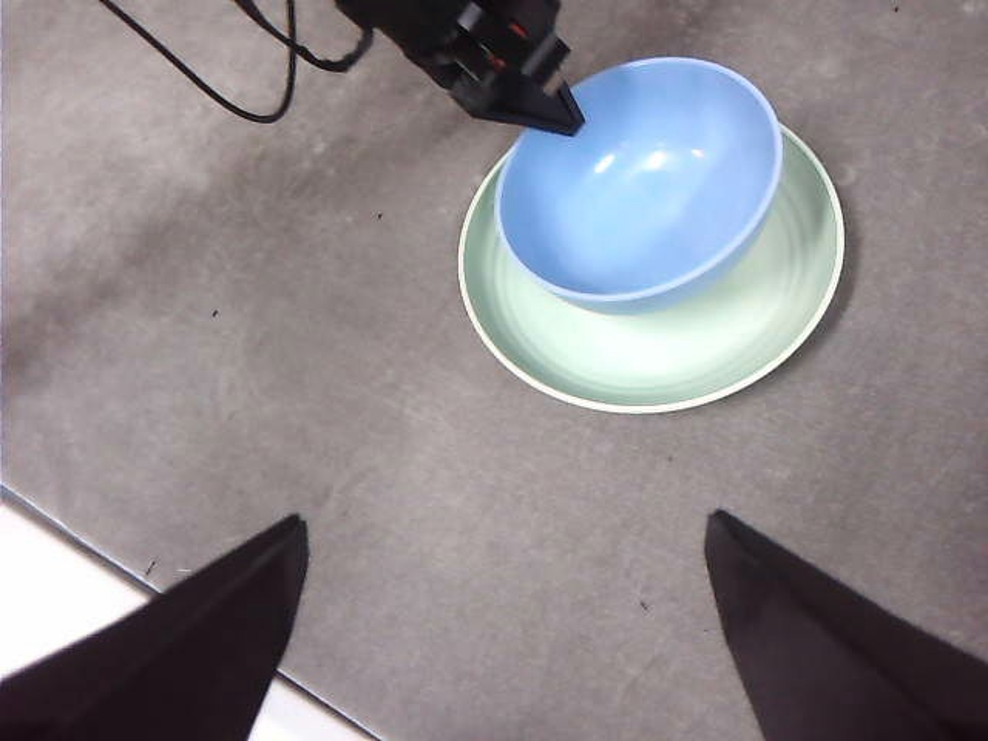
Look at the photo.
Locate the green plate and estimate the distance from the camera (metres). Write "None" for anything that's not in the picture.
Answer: (680,348), 0.36 metres
